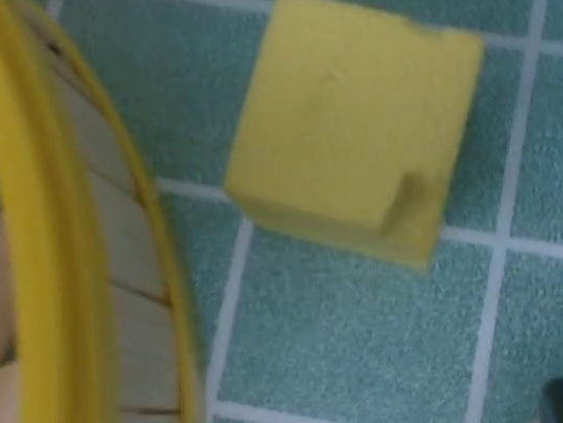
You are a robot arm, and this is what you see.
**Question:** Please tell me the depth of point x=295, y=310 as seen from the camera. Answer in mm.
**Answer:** Roughly 188 millimetres

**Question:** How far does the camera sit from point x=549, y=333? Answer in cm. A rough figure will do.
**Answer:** Roughly 18 centimetres

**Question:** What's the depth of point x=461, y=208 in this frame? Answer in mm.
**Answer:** Roughly 187 millimetres

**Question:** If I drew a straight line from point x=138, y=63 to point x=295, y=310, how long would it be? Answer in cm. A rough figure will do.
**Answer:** Roughly 6 centimetres

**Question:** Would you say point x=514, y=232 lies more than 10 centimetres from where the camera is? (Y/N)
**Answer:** Y

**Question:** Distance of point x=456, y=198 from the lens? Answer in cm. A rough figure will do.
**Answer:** Roughly 19 centimetres

